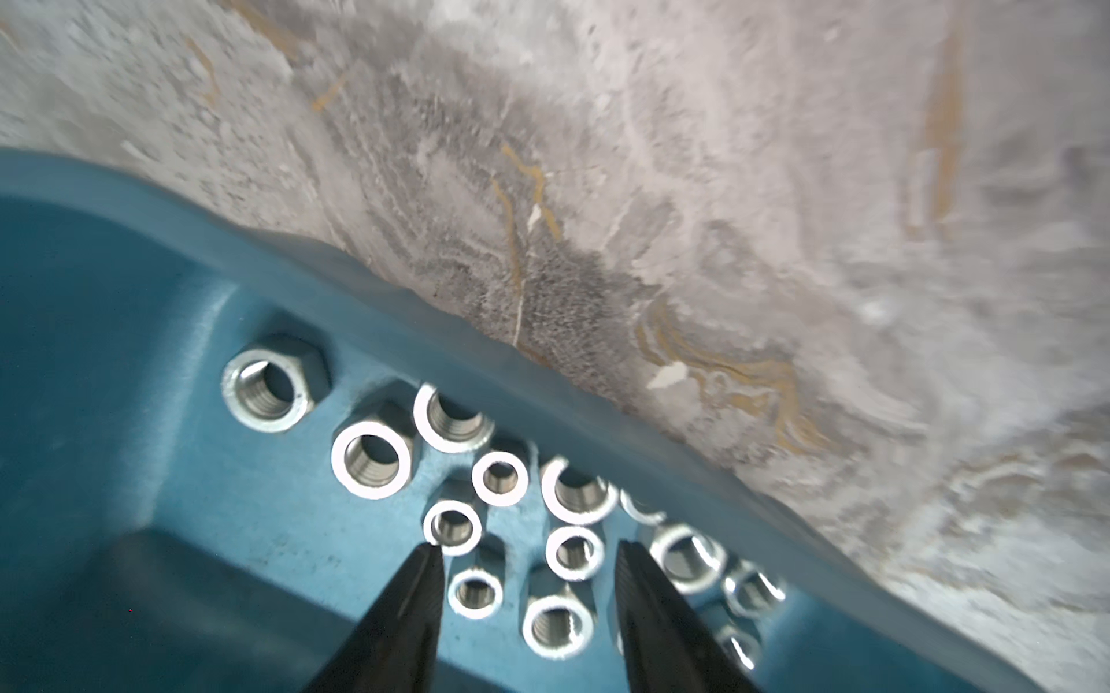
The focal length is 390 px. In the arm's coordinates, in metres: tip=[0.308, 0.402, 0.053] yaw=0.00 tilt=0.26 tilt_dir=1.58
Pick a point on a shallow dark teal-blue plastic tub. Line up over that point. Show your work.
Shallow dark teal-blue plastic tub: at (194, 559)
Spot straight below the gripper: (535, 495)
Offset right in the image ≈ -0.117 m
Offset up in the image ≈ -0.027 m
Image right, in the arm's axes = (cos(yaw), sin(yaw)) = (cos(0.00), sin(0.00)) = (1.000, 0.000)
Image up, in the arm's axes = (-sin(yaw), cos(yaw)) = (0.000, 1.000)
Move = offset right × image right + offset up × image up = -0.117 × (1.000, 0.000) + (-0.027) × (0.000, 1.000) = (-0.117, -0.027) m
New position = tip + move = (0.308, 0.402) + (-0.117, -0.027) = (0.191, 0.375) m
Length of the move = √((-0.117)² + (-0.027)²) = 0.120 m
Lined up before the move (within 0.02 m)? 0.120 ≥ 0.02, so no
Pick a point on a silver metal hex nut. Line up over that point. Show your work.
Silver metal hex nut: at (275, 383)
Spot straight below the gripper: (535, 495)
Offset right in the image ≈ -0.080 m
Offset up in the image ≈ 0.032 m
Image right, in the arm's axes = (cos(yaw), sin(yaw)) = (cos(0.00), sin(0.00)) = (1.000, 0.000)
Image up, in the arm's axes = (-sin(yaw), cos(yaw)) = (0.000, 1.000)
Move = offset right × image right + offset up × image up = -0.080 × (1.000, 0.000) + 0.032 × (0.000, 1.000) = (-0.080, 0.032) m
New position = tip + move = (0.308, 0.402) + (-0.080, 0.032) = (0.228, 0.434) m
Length of the move = √((-0.080)² + 0.032²) = 0.086 m
Lined up before the move (within 0.02 m)? 0.086 ≥ 0.02, so no
